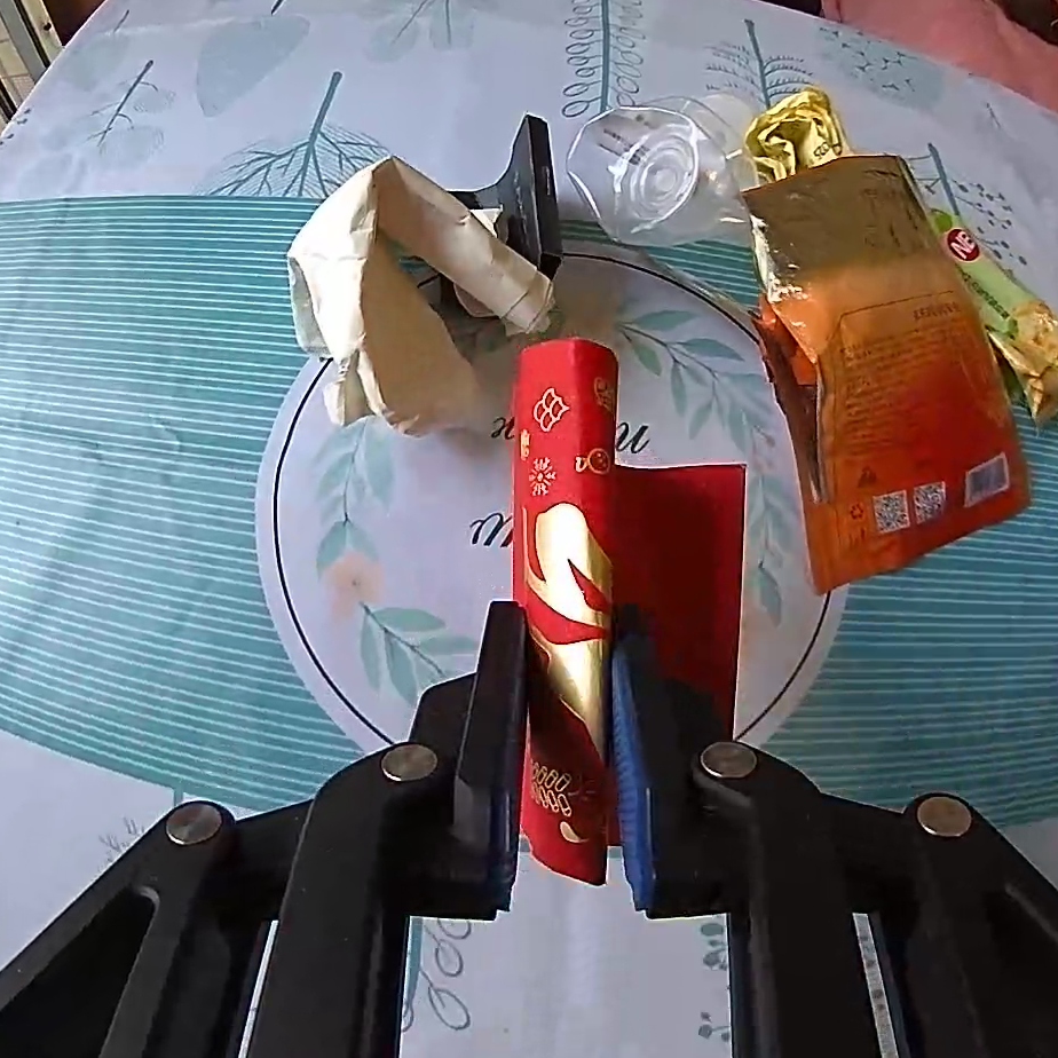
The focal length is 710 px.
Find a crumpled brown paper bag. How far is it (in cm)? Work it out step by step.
Location: (393, 313)
Opposite edges: (330, 410), (478, 214)
Size in the image = √((478 − 330)² + (410 − 214)²) = 246 px
True size ≈ 7.6 cm
Depth = focal length × true size / size in the image = 710 × 7.6 / 246 = 21.9 cm
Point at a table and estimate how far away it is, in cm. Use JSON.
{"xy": [72, 473], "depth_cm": 22.3}
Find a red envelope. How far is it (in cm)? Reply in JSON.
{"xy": [570, 496], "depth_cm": 12.2}
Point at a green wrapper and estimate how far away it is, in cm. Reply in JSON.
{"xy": [1005, 313], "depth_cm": 26.9}
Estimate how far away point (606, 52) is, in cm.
32.7
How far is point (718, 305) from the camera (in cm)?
27.4
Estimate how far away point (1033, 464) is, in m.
0.264
